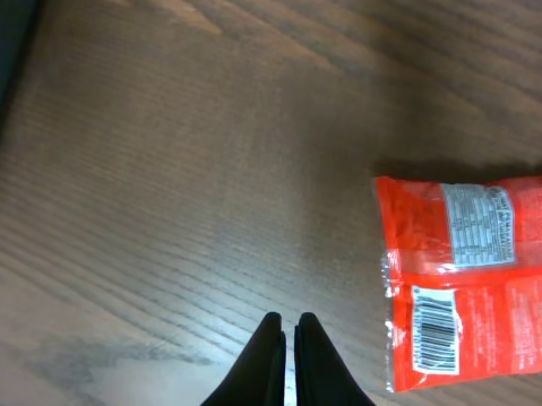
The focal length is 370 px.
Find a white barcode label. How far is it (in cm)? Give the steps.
Location: (436, 338)
Endpoints: (435, 290), (435, 373)
Span in the image = 373 - 290 = 83 px
True span ≈ 4.2 cm
Depth = focal length × true span / span in the image = 370 × 4.2 / 83 = 18.7 cm
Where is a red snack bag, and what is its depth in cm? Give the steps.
Location: (516, 253)
Endpoints: (511, 178), (515, 373)
Span in the image = √((515 - 511)² + (373 - 178)²) = 195 px
True span ≈ 9.5 cm
Depth = focal length × true span / span in the image = 370 × 9.5 / 195 = 18.0 cm
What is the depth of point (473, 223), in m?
0.178
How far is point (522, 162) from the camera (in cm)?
20.5
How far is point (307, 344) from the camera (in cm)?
7.5
